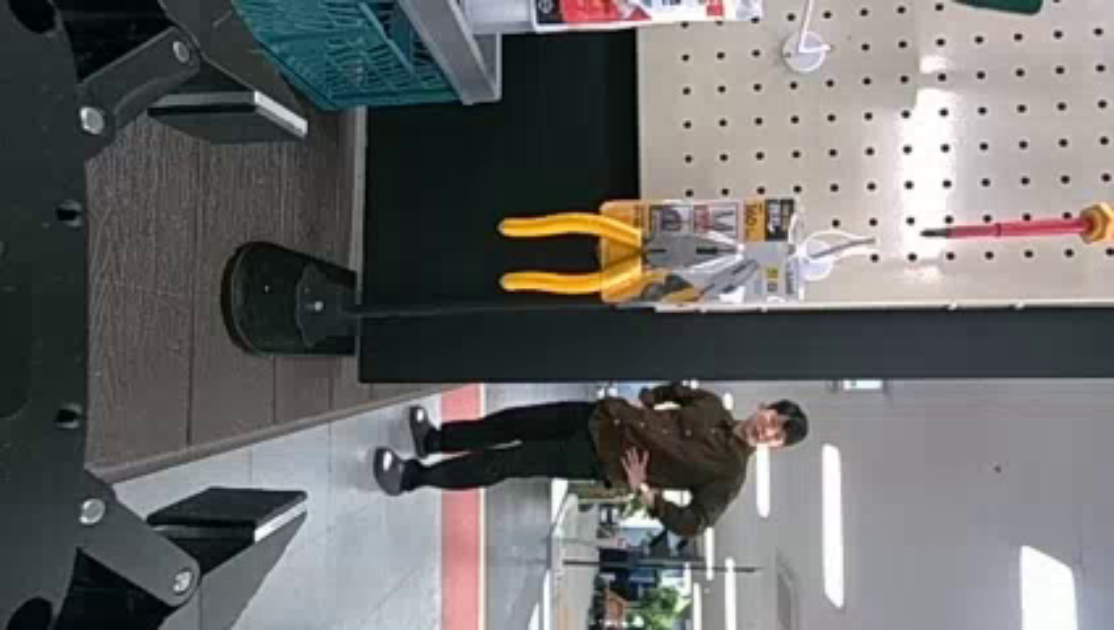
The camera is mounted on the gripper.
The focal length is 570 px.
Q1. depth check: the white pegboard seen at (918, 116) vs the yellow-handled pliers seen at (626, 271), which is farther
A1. The white pegboard

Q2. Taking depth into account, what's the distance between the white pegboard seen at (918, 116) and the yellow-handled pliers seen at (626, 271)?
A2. About 28.6 cm

